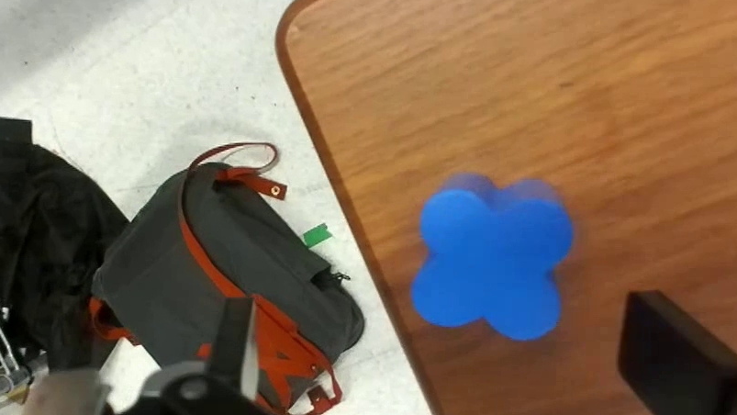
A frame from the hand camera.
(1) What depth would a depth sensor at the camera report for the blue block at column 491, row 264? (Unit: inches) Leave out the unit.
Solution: 6.7
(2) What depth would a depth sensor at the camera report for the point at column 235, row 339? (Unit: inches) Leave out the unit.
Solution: 5.1
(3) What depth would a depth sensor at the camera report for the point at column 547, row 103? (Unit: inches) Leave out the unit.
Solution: 8.0
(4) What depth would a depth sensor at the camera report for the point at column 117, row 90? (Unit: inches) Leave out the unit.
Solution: 40.0
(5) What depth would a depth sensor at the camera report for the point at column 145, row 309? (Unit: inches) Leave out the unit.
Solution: 37.8
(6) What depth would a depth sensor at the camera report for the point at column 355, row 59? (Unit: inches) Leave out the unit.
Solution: 8.3
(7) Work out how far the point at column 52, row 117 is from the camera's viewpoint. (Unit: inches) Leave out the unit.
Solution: 41.3
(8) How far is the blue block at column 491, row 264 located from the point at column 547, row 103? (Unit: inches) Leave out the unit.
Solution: 2.3
